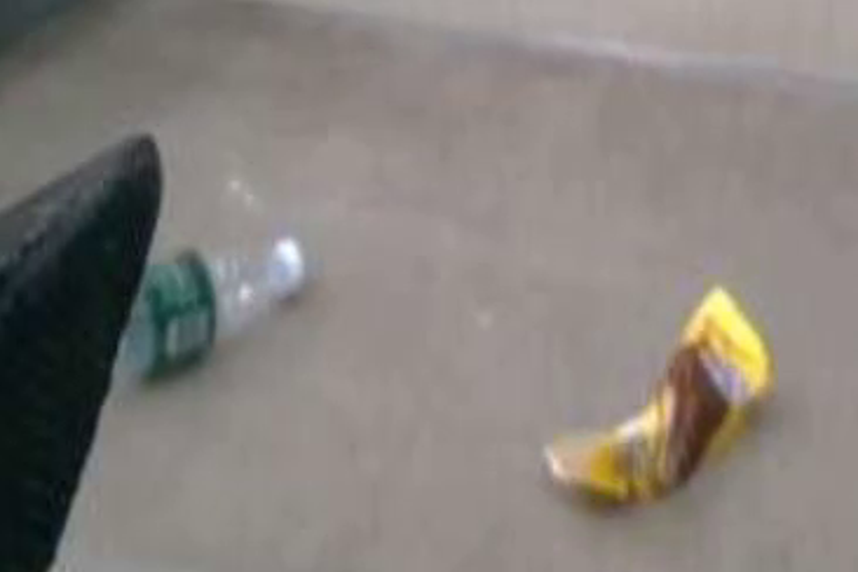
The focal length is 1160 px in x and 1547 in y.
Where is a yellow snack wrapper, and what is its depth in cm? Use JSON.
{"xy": [713, 385], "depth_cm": 83.2}
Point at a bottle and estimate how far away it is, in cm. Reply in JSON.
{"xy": [198, 303], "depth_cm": 87.3}
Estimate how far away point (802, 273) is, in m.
1.034
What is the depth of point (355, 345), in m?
0.910
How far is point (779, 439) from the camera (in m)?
0.836
